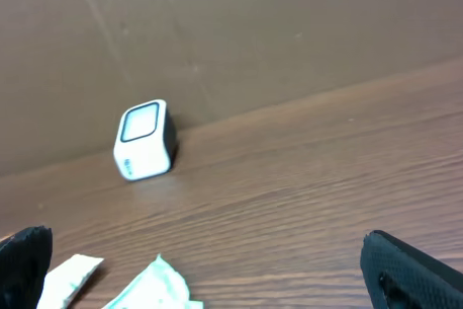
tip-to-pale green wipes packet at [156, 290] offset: Left 5 cm / down 19 cm / forward 14 cm.
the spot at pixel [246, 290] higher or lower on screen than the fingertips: Lower.
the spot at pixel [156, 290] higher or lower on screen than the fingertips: Lower.
